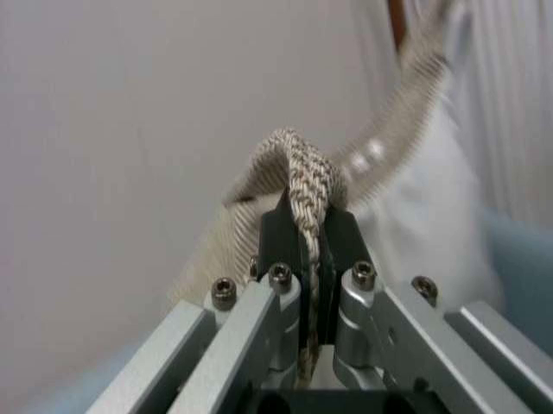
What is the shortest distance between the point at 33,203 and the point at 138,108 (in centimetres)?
21.5

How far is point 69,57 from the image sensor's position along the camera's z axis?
48.1 cm

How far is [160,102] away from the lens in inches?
22.80

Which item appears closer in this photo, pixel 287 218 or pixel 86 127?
pixel 287 218

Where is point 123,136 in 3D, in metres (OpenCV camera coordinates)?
(-0.288, -0.104, 0.536)

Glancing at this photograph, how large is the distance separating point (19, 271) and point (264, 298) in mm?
540

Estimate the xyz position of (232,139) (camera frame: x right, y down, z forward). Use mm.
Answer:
(-99, -126, 676)

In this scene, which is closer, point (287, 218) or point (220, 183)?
point (287, 218)

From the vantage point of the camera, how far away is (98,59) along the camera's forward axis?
1.667 feet

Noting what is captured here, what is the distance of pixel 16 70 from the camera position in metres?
0.439

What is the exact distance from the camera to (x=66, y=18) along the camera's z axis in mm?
477

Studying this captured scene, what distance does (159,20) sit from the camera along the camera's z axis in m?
0.577

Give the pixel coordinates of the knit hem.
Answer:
[310,185]

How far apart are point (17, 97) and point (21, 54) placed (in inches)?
2.02

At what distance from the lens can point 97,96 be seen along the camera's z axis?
50.7 centimetres

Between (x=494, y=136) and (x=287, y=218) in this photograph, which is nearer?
(x=287, y=218)

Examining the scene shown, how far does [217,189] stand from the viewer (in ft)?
2.132

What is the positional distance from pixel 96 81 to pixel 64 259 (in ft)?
0.799
